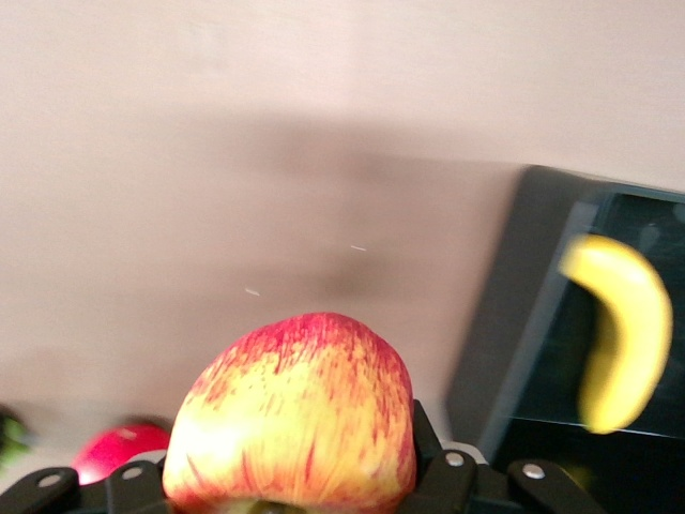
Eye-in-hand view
Q: How far is point (47, 110) located from the small round red-yellow apple at (294, 416)?
A: My estimate is 0.285 m.
Q: depth check: point (606, 486) vs point (284, 363), which is farther
A: point (606, 486)
Q: Give the depth of point (592, 80) relative to the camera.
A: Around 0.264 m.
